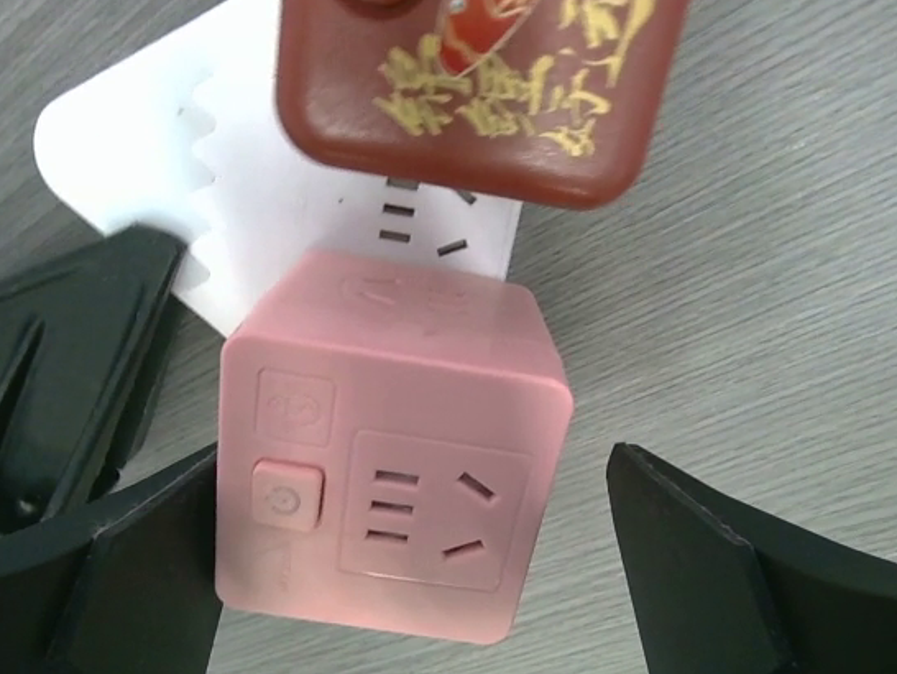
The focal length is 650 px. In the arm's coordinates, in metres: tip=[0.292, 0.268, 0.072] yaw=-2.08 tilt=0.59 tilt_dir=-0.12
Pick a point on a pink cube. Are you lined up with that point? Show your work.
Pink cube: pixel (388, 461)
Going straight down, the gripper lands at: (427, 463)
Gap right in the image ≈ 0.003 m
Gap up in the image ≈ 0.018 m
Image right, in the arm's axes = (cos(yaw), sin(yaw)) = (cos(-2.08), sin(-2.08)) = (-0.487, -0.873)
Image up, in the arm's axes = (-sin(yaw), cos(yaw)) = (0.873, -0.487)
Move = gap right · image right + gap up · image up = 0.003 · (-0.487, -0.873) + 0.018 · (0.873, -0.487) = (0.014, -0.011) m
Target = tip + move = (0.292, 0.268) + (0.014, -0.011) = (0.306, 0.257) m
Distance to move = √(0.014² + (-0.011)²) = 0.018 m
Lined up (within 0.02 m)? 0.018 < 0.02, so yes
